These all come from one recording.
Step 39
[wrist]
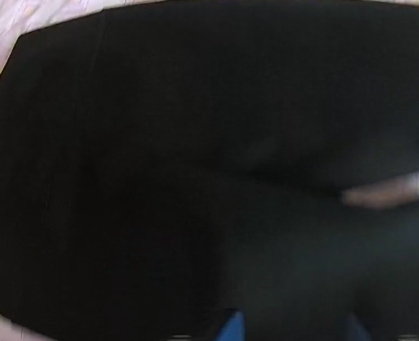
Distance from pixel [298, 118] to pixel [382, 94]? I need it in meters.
Roughly 0.060 m.
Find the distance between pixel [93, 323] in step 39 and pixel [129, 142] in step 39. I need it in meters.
Roughly 0.134 m.
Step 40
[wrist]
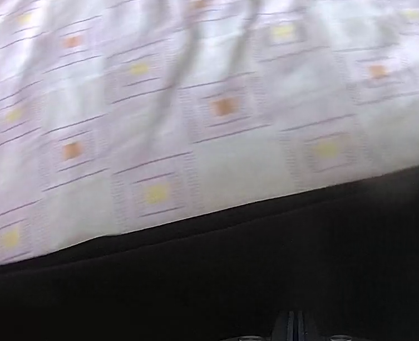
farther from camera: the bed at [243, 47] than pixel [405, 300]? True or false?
True.
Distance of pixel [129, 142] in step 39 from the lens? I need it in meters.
Roughly 0.306 m.
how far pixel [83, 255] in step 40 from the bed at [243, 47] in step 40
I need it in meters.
Roughly 0.143 m.
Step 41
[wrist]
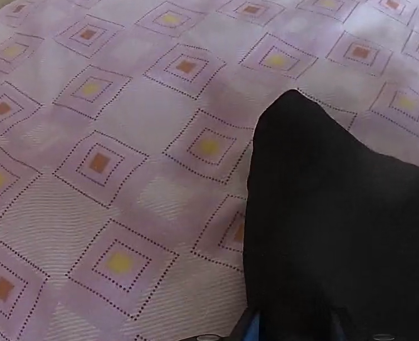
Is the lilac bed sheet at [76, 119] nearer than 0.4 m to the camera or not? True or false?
True.
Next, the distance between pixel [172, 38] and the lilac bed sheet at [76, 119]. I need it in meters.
Roughly 0.088 m.
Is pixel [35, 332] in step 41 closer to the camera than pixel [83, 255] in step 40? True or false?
True.
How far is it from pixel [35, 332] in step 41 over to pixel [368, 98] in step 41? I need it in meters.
Roughly 0.227 m.
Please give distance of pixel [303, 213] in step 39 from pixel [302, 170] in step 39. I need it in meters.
Roughly 0.029 m.
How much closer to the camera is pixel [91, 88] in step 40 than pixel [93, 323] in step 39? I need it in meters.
0.042 m.
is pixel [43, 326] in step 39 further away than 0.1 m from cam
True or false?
True.
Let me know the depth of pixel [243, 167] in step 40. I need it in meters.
Roughly 0.205 m.
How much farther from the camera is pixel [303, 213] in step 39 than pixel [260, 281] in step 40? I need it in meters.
0.088 m.
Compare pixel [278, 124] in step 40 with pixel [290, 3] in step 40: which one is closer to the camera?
Pixel [278, 124] in step 40.
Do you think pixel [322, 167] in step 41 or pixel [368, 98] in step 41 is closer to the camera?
Pixel [322, 167] in step 41.
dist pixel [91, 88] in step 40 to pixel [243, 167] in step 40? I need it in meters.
Roughly 0.108 m.
